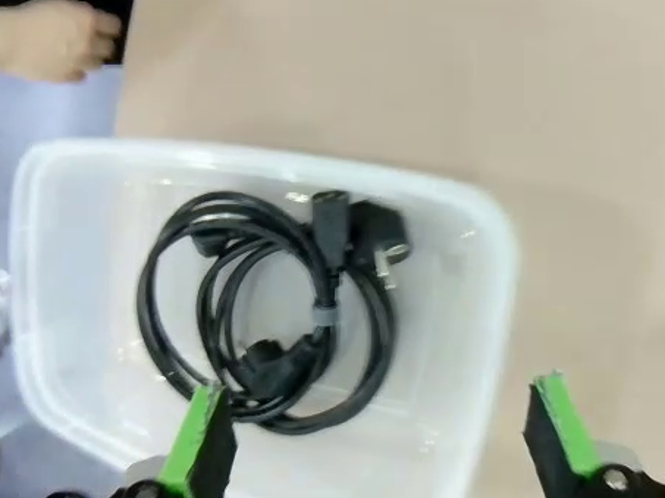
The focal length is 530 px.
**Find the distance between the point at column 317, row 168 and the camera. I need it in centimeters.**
25.1 cm

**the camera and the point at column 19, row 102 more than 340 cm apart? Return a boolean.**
false

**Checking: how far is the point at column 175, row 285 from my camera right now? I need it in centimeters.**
41.3 cm

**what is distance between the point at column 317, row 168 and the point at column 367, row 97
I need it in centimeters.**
12.6 cm

